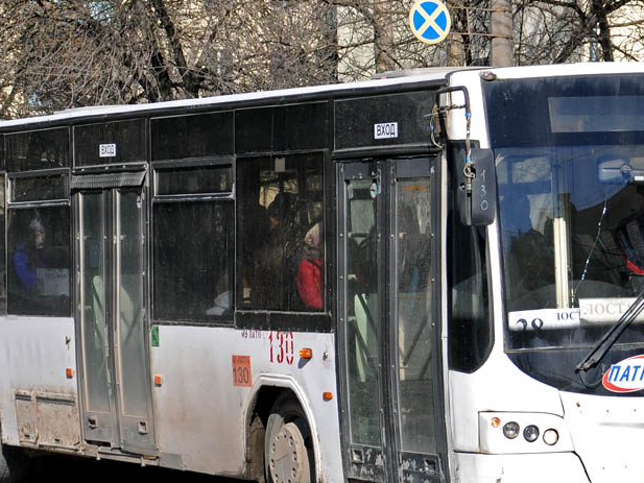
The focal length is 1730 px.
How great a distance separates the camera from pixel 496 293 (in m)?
9.59

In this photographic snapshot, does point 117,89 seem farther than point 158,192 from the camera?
Yes

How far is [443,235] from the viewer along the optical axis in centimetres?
994

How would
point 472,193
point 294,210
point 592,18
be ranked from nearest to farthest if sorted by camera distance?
1. point 472,193
2. point 294,210
3. point 592,18

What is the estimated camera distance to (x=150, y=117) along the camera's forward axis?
42.1 feet

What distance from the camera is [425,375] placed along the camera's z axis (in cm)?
1004

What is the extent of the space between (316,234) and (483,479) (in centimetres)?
231

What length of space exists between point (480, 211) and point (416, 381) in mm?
1199

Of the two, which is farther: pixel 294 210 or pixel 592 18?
pixel 592 18

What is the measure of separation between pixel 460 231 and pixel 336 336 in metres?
1.36

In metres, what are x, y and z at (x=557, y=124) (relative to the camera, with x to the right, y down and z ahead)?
(1.34, -0.67, 9.83)

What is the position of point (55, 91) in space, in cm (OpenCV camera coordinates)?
(-413, -233, 2705)

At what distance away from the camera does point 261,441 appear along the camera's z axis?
38.5ft

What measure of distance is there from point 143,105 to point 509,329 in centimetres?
440

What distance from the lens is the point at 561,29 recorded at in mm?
26893

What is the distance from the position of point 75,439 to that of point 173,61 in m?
14.0

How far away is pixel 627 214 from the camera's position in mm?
9799

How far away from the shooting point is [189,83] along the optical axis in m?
26.9

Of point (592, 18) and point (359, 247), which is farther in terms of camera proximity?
point (592, 18)

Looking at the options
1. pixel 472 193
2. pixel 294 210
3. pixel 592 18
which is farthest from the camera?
pixel 592 18

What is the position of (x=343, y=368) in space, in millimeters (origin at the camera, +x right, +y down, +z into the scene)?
(136, 788, 10732)

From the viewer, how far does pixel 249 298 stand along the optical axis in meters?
11.8

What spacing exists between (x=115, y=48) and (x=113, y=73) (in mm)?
473
